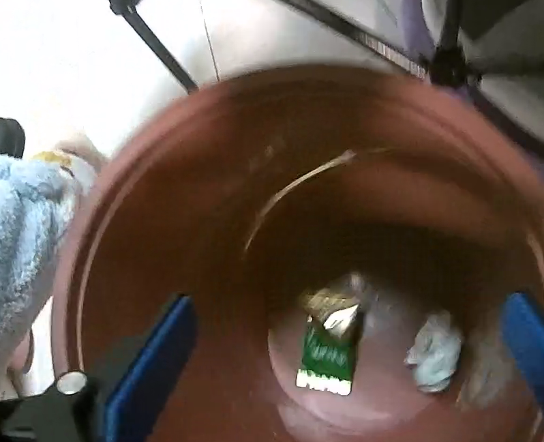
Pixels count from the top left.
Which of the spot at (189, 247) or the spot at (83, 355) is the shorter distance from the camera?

The spot at (83, 355)

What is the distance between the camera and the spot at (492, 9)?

41.2 cm

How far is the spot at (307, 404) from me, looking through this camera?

33.1 cm

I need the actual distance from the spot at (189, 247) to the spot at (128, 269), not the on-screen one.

5.1 cm

